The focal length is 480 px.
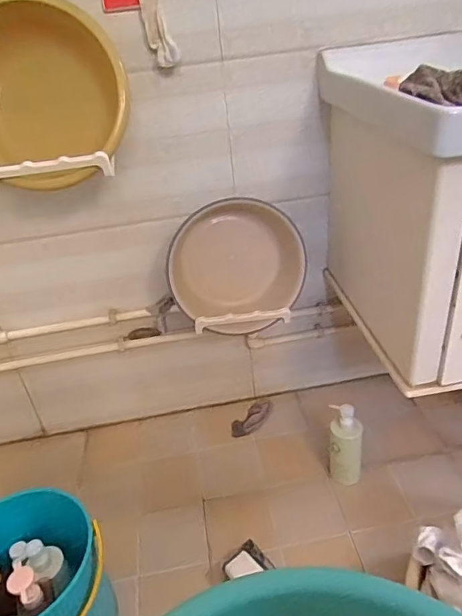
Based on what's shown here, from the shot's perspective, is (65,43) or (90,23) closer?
(90,23)

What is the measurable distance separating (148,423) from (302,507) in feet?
1.626

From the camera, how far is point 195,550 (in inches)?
40.78

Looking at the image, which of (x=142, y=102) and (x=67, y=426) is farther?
(x=67, y=426)

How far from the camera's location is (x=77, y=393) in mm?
1336

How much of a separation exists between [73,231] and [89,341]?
0.300 metres

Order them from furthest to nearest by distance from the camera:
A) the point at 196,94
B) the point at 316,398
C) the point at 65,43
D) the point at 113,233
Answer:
the point at 316,398 → the point at 113,233 → the point at 196,94 → the point at 65,43

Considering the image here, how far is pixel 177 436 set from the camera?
1297 millimetres

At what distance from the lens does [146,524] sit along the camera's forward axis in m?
1.051

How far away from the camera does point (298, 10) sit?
2.994 ft

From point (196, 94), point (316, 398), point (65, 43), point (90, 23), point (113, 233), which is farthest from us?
point (316, 398)

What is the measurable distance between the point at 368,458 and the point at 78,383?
2.666ft

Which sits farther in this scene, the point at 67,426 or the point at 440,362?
the point at 67,426

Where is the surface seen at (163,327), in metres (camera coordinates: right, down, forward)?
(-0.165, 0.048, 1.177)

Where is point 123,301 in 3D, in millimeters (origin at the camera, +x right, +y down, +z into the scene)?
(-266, -16, 1186)

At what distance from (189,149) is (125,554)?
85.6cm

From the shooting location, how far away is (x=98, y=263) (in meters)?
1.133

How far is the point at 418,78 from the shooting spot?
66.5 centimetres

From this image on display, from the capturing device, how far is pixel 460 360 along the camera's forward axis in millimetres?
800

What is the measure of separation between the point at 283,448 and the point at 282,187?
650 mm

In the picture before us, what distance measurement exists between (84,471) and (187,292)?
0.545 metres

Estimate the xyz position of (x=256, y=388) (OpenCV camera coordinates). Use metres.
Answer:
(0.073, 0.230, 1.365)

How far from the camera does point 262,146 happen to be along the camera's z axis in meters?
1.022
